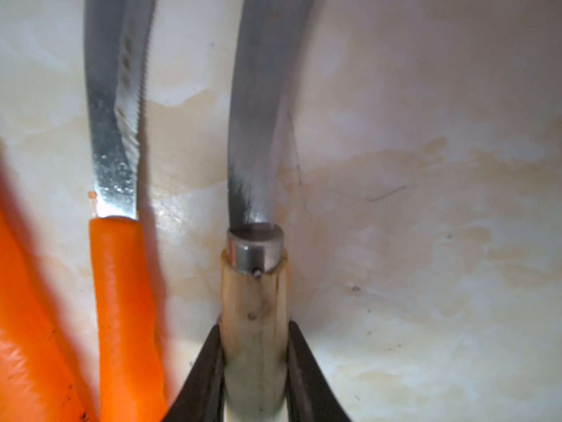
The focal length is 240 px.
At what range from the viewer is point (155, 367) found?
9.0 centimetres

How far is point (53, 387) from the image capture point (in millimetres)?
85

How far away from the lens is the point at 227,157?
7.0 cm

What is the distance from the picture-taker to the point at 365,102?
0.070m

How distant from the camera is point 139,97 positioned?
62 millimetres

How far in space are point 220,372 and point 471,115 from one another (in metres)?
0.106

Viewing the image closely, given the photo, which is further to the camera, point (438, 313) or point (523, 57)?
point (438, 313)

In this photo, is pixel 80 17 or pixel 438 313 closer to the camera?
pixel 80 17

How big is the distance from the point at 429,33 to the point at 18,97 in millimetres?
114

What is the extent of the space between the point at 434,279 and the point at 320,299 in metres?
0.043

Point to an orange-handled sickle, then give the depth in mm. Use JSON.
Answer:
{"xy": [124, 292], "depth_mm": 75}

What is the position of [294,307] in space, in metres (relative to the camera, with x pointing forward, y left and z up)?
(0.093, -0.005, -0.035)

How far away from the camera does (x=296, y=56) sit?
0.062m

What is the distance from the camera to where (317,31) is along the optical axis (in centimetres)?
6.2

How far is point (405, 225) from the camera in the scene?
0.282 ft

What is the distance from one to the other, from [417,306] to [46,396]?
0.147 metres

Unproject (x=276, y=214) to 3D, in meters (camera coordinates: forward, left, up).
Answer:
(0.079, 0.002, -0.001)

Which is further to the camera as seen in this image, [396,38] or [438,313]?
[438,313]
